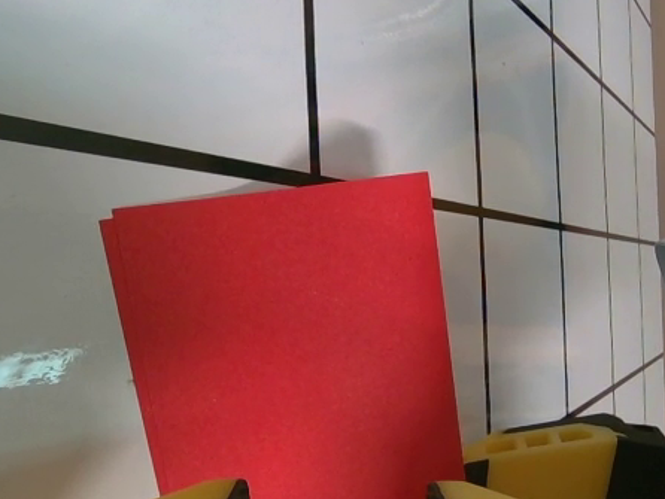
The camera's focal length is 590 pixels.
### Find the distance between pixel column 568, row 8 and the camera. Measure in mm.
It's about 344 mm away.

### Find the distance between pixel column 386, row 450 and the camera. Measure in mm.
It's about 145 mm away.

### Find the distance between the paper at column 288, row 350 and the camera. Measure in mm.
It's about 130 mm away.

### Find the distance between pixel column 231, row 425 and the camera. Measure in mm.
It's about 121 mm away.

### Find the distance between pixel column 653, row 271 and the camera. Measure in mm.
It's about 514 mm away.

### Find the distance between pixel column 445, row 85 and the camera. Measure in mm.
It's about 213 mm away.

